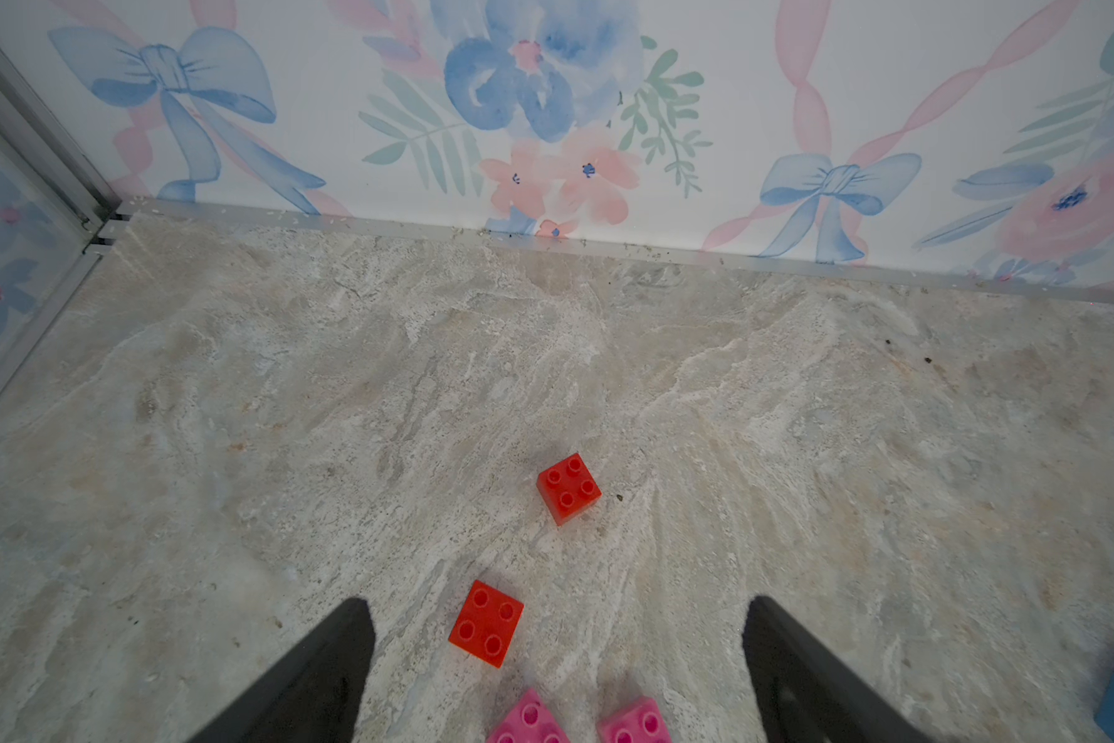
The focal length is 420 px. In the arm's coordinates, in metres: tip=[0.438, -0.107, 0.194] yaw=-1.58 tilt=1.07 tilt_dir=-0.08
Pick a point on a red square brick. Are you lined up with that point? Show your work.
Red square brick: at (487, 623)
Spot straight below the gripper: (520, 651)
Gap right in the image ≈ -0.020 m
Gap up in the image ≈ 0.012 m
Image right, in the arm's axes = (cos(yaw), sin(yaw)) = (cos(-1.58), sin(-1.58)) = (-0.009, -1.000)
Image up, in the arm's axes = (-sin(yaw), cos(yaw)) = (1.000, -0.009)
Move = gap right × image right + gap up × image up = -0.020 × (-0.009, -1.000) + 0.012 × (1.000, -0.009) = (0.012, 0.020) m
New position = tip + move = (0.438, -0.107) + (0.012, 0.020) = (0.450, -0.087) m
Length of the move = √(0.012² + 0.020²) = 0.023 m
Lined up (within 0.02 m)? 0.023 ≥ 0.02, so no
